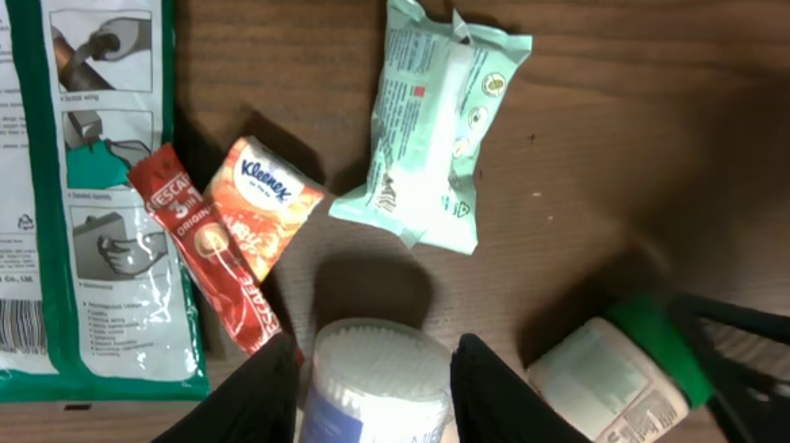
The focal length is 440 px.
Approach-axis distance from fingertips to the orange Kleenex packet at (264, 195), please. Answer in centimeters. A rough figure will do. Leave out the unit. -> 13
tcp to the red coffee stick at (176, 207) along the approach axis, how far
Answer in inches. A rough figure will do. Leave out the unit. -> 4
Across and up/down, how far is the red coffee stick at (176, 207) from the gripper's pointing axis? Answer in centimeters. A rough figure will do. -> left by 9; down by 2
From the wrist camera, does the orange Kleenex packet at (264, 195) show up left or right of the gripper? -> left
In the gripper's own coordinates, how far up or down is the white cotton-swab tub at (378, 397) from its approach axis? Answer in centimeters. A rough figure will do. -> down by 10
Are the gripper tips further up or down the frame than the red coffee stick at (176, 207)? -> Down.
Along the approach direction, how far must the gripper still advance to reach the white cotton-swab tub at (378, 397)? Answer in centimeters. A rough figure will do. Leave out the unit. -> 7
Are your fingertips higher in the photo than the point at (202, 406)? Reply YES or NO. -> YES.
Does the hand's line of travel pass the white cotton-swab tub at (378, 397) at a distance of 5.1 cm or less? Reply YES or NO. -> NO.
